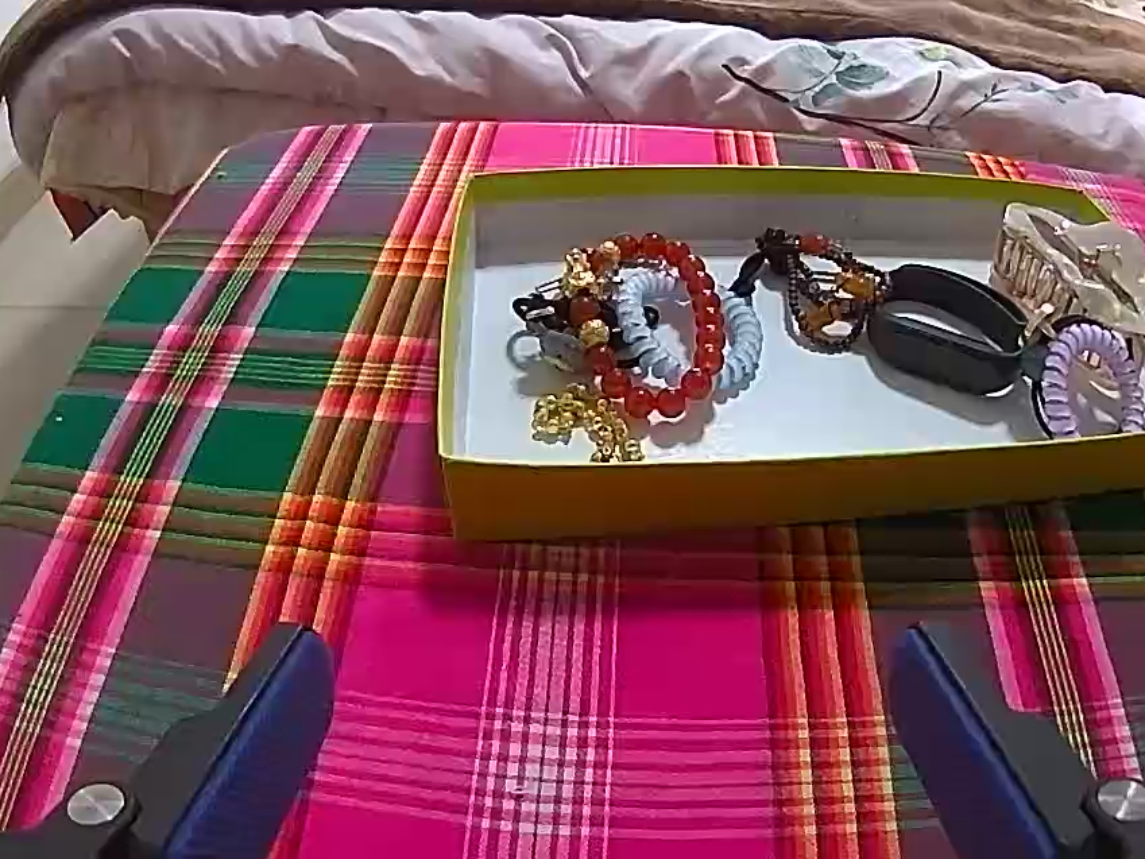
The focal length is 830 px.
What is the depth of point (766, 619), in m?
0.22
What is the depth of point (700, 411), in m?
0.27
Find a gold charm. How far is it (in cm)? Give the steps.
Pixel: (576, 406)
Edges: (536, 401), (643, 447)
Size in the image = √((643 - 536)² + (447 - 401)²) = 116 px
Physical size ≈ 3.7 cm
Distance = focal length × physical size / size in the image = 830 × 3.7 / 116 = 26.5 cm
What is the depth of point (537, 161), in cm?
38.8
